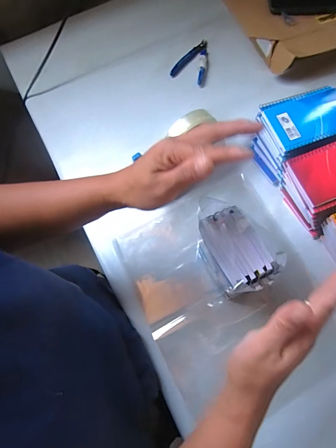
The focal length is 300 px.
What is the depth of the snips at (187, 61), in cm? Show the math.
Endpoints: (201, 40), (201, 86)
Actual size ≈ 9.8 cm
Apparent size = 86 - 40 = 46 px
Depth = focal length × actual size / apparent size = 300 × 9.8 / 46 = 63.9 cm
